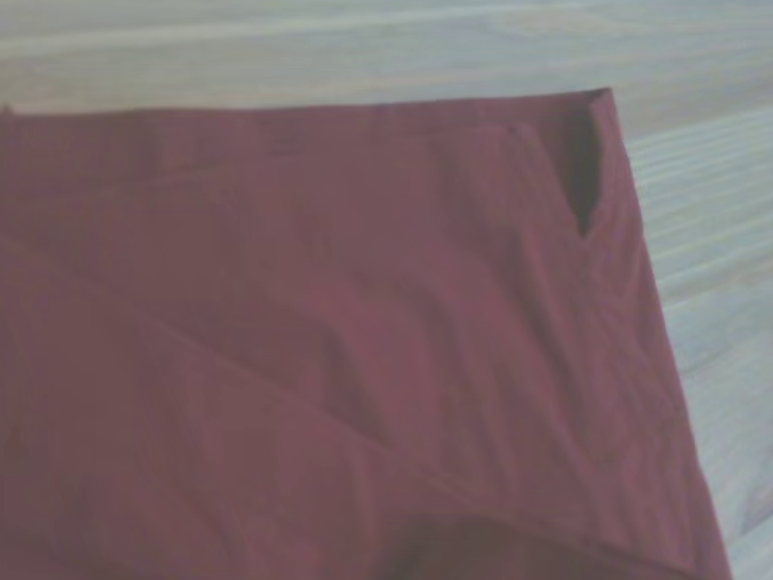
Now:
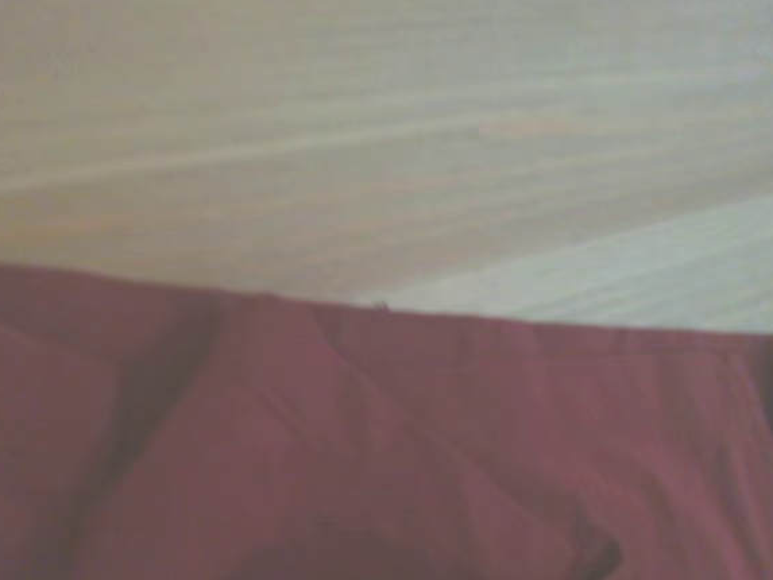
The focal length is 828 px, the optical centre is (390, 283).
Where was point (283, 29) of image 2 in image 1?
out of view
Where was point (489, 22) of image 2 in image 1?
out of view
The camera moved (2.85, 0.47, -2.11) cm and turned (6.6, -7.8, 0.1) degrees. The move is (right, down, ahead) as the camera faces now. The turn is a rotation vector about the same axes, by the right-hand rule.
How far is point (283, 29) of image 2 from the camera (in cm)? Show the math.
Same point in image 1: out of view, so can't triangulate
Depth by eye ~ 19.0 cm
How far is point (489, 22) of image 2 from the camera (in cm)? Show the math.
Same point in image 1: out of view, so can't triangulate
Depth by eye ~ 21.5 cm
